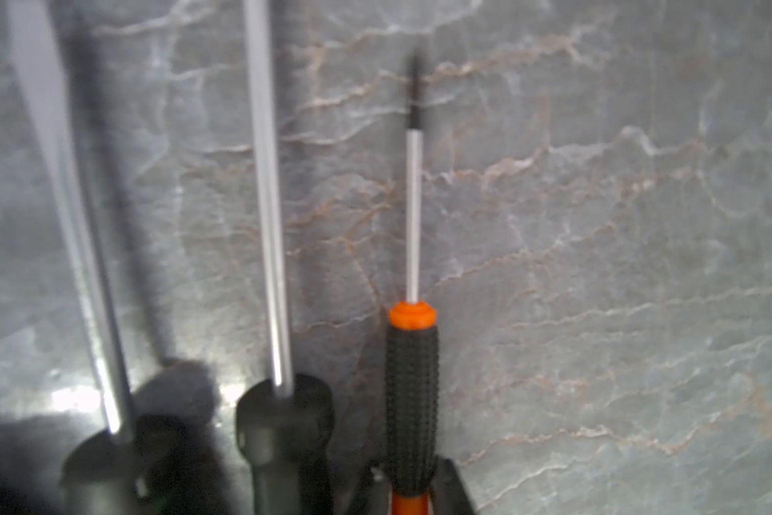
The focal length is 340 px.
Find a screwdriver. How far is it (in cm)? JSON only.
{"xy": [410, 340], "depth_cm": 7.8}
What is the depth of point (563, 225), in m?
0.087
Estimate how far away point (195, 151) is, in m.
0.068
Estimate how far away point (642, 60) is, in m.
0.079
